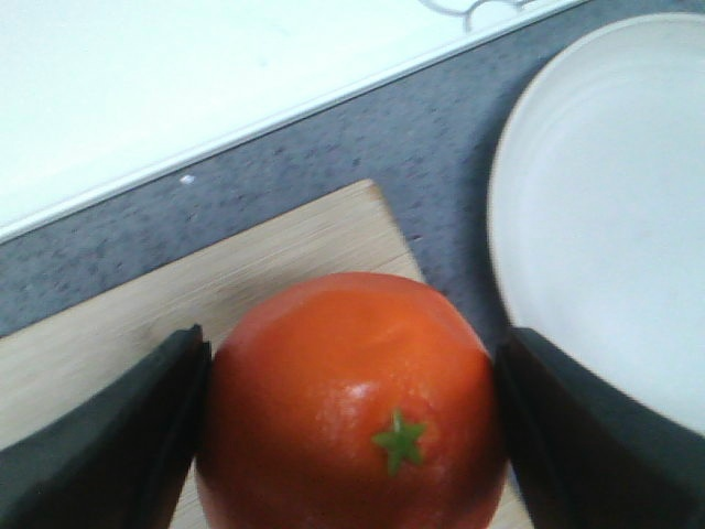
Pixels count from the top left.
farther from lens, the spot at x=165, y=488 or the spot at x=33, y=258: the spot at x=33, y=258
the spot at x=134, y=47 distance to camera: 9.0 in
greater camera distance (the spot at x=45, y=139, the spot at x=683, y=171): the spot at x=683, y=171
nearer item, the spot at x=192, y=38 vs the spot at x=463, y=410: the spot at x=463, y=410
